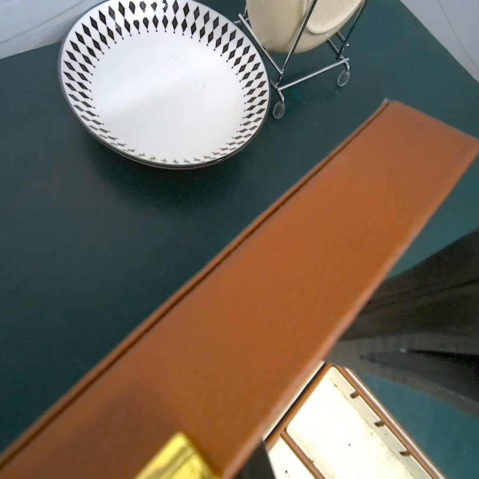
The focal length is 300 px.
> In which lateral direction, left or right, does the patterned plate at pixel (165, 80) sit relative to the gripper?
Left.
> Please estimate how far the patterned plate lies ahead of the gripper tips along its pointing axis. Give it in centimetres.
~32.0 cm.
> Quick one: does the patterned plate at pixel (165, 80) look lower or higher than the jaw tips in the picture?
Higher.
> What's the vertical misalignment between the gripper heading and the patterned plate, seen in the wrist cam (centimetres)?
Up by 9.8 cm.
